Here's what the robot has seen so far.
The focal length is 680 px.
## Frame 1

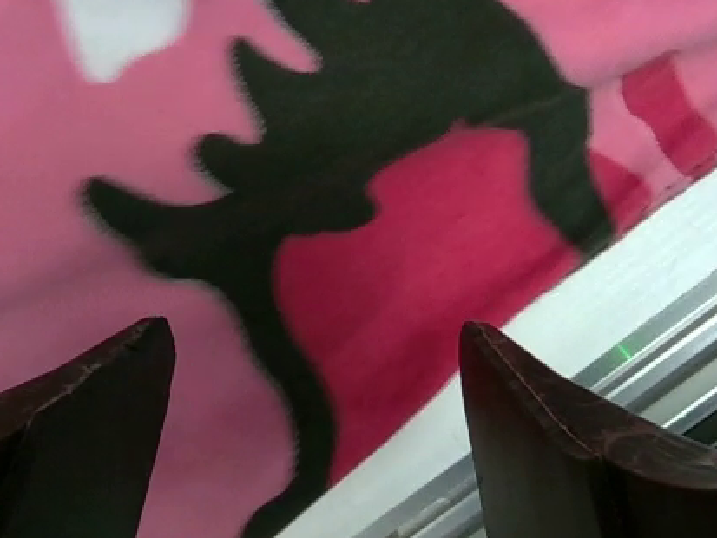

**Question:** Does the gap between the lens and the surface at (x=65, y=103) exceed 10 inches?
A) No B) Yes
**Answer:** A) No

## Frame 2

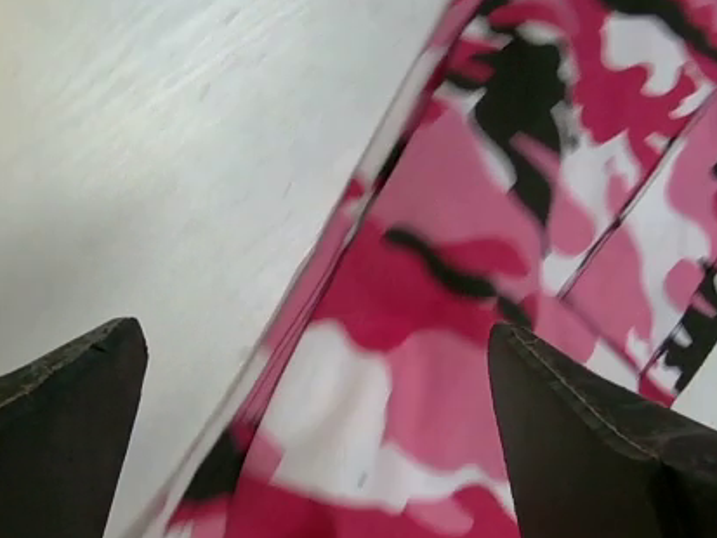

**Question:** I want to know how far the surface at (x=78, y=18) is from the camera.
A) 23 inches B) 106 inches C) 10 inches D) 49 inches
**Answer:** C) 10 inches

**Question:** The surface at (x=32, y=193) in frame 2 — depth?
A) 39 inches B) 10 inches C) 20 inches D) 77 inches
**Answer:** B) 10 inches

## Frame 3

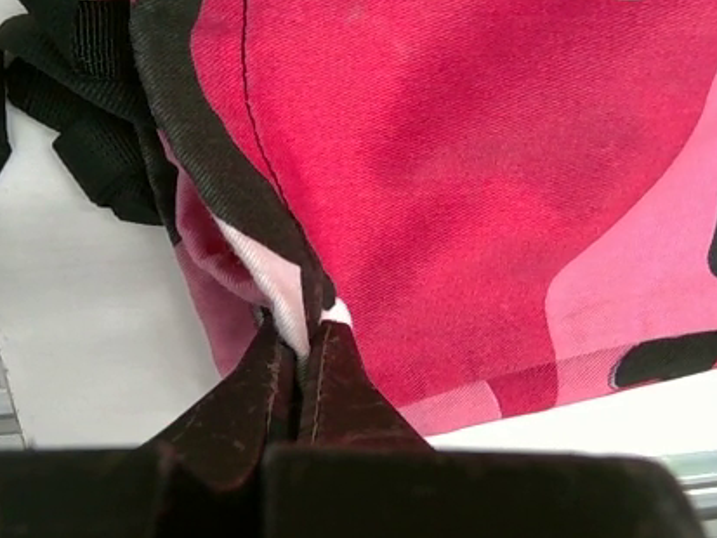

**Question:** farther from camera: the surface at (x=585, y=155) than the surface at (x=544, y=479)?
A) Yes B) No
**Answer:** A) Yes

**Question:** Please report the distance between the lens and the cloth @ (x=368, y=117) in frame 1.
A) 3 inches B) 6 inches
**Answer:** B) 6 inches

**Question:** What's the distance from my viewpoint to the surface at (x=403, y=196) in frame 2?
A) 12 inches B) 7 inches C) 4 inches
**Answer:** A) 12 inches

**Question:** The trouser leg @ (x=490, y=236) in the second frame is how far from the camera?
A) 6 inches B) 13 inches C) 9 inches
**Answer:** B) 13 inches

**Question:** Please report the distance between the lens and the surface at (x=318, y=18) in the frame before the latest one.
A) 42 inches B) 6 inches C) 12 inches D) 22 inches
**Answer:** C) 12 inches

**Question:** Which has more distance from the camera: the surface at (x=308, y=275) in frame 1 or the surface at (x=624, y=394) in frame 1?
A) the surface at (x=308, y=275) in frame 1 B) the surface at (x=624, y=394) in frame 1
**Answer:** B) the surface at (x=624, y=394) in frame 1

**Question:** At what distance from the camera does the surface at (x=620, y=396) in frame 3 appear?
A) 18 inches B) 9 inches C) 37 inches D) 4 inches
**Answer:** B) 9 inches

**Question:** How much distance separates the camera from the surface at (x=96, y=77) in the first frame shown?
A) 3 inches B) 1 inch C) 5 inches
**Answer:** C) 5 inches

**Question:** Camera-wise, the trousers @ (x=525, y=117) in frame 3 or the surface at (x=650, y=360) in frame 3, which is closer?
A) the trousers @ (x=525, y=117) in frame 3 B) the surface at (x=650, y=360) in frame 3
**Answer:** A) the trousers @ (x=525, y=117) in frame 3

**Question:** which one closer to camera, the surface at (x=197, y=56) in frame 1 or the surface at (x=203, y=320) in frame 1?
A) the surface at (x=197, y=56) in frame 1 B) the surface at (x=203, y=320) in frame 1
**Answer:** A) the surface at (x=197, y=56) in frame 1

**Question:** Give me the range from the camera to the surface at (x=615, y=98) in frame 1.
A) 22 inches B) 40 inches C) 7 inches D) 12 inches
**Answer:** C) 7 inches

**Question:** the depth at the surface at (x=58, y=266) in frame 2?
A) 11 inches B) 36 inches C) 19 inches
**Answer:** A) 11 inches

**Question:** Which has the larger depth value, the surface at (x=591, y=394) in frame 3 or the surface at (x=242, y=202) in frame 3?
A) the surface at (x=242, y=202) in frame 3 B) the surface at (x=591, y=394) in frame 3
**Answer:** B) the surface at (x=591, y=394) in frame 3

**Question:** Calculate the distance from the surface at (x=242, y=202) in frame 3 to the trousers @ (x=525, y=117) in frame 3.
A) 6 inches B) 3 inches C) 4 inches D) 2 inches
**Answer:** B) 3 inches

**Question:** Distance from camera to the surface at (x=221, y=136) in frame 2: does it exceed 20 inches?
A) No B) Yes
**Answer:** A) No

